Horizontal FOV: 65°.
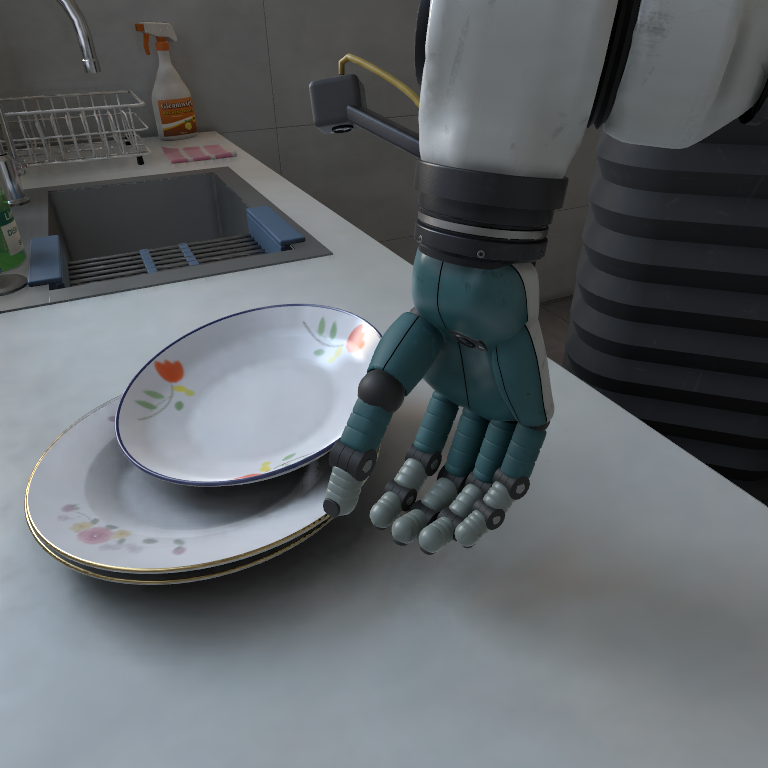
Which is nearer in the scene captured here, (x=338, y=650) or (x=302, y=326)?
(x=338, y=650)

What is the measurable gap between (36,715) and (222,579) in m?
0.108

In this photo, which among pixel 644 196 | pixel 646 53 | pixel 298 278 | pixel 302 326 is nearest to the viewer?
pixel 646 53

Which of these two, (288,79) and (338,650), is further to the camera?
(288,79)

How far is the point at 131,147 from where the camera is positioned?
1526 mm

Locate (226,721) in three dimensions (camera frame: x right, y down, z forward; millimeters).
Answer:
(-75, 161, 287)

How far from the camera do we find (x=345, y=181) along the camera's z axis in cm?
195.7

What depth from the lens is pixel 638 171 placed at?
2.094ft

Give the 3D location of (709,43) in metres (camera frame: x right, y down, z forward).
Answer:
(0.109, -0.114, 0.202)

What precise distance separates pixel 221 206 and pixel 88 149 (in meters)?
0.415

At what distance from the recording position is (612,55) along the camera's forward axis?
0.212 meters

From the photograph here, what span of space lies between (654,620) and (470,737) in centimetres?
12.4

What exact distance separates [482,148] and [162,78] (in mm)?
1580

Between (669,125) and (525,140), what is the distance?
5.4 cm

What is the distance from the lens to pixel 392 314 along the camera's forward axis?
0.666 metres

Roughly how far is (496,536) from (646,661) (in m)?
0.108

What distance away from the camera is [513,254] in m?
0.249

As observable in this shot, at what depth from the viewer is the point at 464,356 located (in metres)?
0.305

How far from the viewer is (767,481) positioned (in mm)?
784

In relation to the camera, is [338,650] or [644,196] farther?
[644,196]

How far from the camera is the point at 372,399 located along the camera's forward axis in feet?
0.918

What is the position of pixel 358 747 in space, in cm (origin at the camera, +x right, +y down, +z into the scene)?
(-1.2, 16.7, 27.6)

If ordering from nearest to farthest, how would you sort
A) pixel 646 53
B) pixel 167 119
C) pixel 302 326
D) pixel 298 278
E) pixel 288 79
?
pixel 646 53
pixel 302 326
pixel 298 278
pixel 167 119
pixel 288 79
